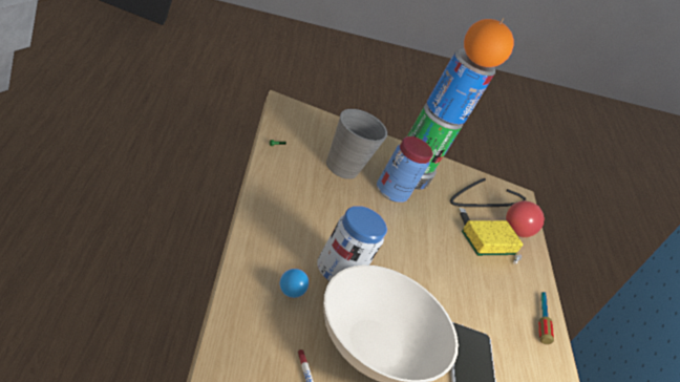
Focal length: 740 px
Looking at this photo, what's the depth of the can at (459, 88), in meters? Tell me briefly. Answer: Estimated at 1.23m.
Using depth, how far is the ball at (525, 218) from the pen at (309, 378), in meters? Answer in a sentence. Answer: I get 0.57m.
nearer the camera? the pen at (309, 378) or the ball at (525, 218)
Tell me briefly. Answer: Going with the pen.
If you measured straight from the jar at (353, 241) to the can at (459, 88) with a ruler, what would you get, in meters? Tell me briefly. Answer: approx 0.36m
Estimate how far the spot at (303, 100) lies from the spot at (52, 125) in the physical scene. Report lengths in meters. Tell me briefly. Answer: Straight line: 1.01m.
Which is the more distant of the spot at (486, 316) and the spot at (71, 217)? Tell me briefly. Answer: Farther: the spot at (71, 217)
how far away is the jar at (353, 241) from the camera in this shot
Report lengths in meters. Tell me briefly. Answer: Approximately 1.02m.
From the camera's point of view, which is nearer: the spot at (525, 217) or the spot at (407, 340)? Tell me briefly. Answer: The spot at (407, 340).
